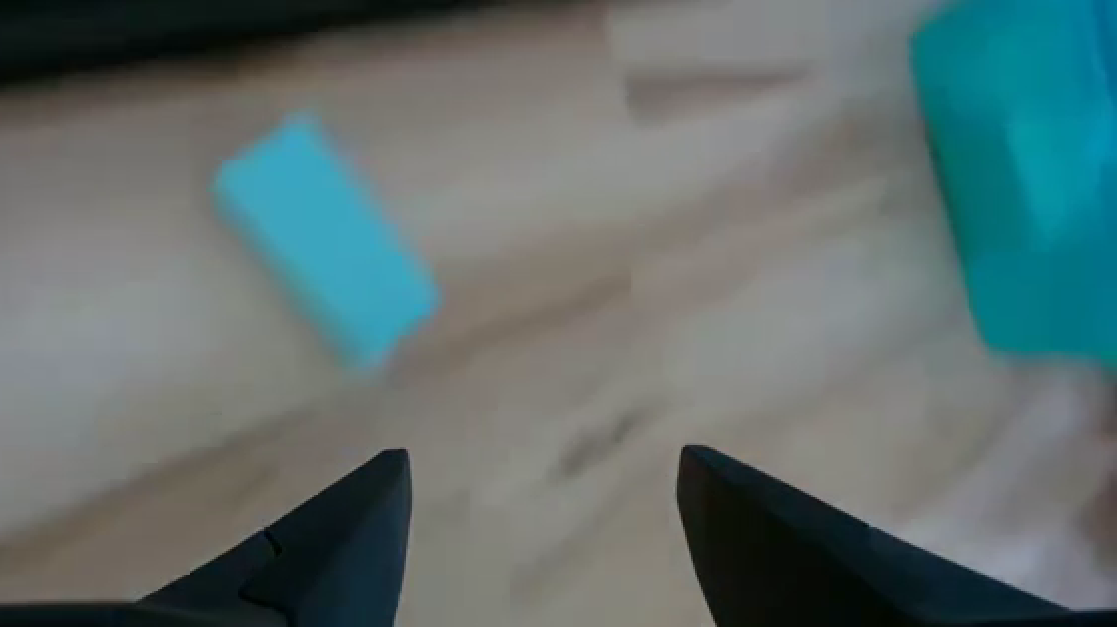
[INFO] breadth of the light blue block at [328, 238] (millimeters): 32
